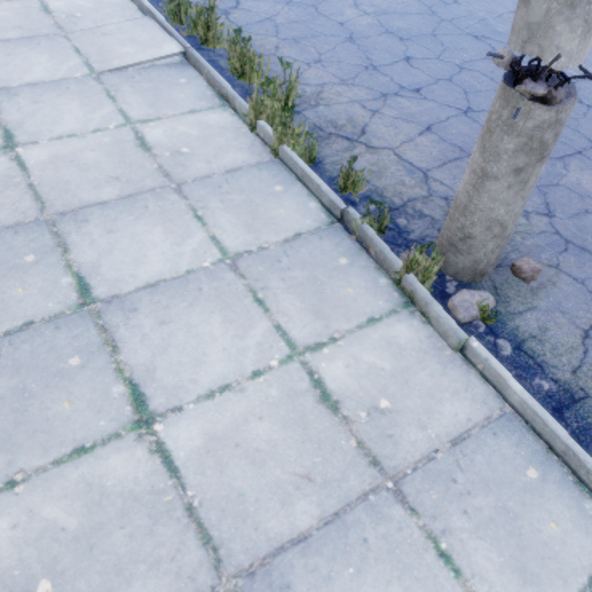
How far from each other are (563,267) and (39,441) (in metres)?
3.98

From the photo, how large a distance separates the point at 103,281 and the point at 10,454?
1.30 m

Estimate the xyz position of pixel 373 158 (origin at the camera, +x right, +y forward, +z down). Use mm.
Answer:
(754, 4994, -1303)

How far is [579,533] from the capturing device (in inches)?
104

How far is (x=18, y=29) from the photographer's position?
6071mm

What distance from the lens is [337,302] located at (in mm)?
3692

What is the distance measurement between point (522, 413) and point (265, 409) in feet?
5.29

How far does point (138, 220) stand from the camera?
412 centimetres

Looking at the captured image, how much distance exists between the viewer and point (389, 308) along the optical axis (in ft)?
12.1

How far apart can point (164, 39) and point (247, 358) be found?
440 cm

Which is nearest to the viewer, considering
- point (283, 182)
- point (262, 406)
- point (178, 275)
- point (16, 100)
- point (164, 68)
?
point (262, 406)

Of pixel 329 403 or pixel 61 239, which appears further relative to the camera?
pixel 61 239

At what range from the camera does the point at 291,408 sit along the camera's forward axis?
307 cm

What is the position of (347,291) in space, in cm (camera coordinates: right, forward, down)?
(39, 377, -2)

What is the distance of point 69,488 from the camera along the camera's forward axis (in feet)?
8.75

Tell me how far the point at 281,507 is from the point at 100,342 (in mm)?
1557

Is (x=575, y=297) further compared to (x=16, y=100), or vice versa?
(x=16, y=100)

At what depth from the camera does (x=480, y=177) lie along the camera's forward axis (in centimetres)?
336

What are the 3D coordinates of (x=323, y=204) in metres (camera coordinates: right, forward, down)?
(0.25, 4.42, -0.76)

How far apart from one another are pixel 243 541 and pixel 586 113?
614 cm

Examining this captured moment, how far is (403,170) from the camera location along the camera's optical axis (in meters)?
4.89

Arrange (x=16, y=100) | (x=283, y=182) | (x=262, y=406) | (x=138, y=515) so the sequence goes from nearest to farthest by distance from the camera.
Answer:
1. (x=138, y=515)
2. (x=262, y=406)
3. (x=283, y=182)
4. (x=16, y=100)

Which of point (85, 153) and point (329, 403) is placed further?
point (85, 153)
